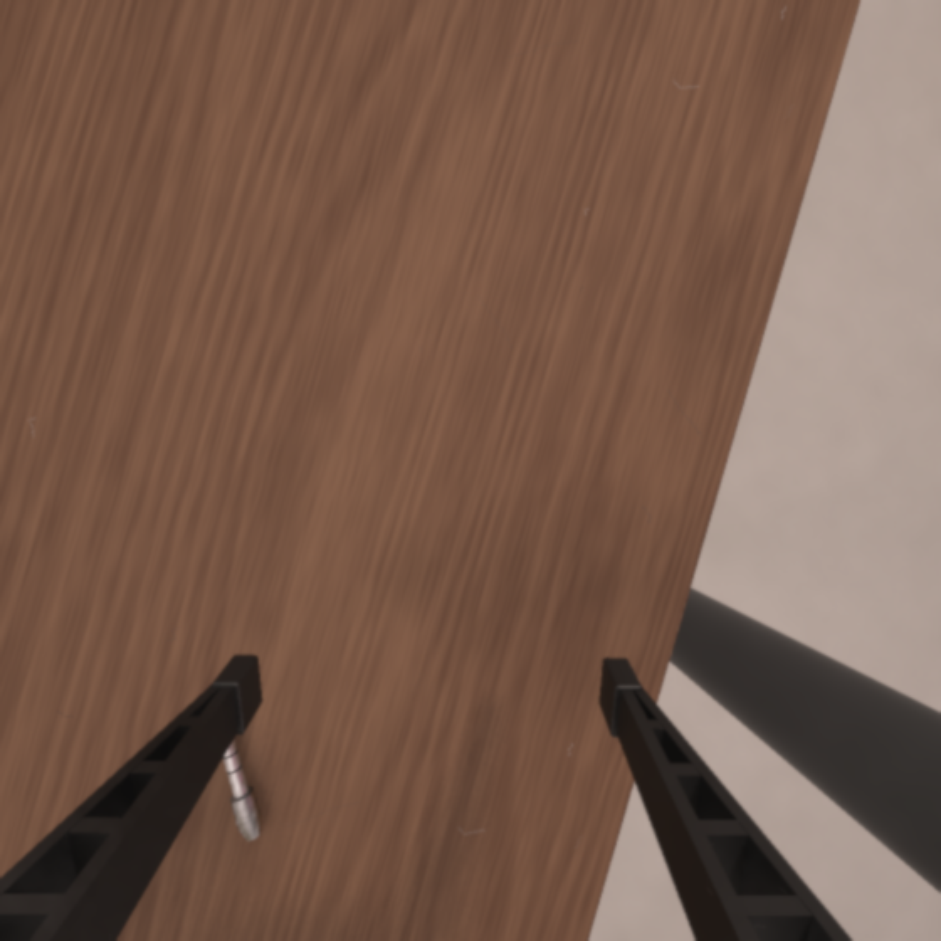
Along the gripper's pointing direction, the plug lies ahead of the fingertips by 2.1 inches.
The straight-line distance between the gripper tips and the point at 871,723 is 12.7 inches.
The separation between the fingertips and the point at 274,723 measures 5.1 inches.
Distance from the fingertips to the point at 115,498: 7.0 inches.
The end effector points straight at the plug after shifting 3.7 inches to the left and 4.0 inches down.
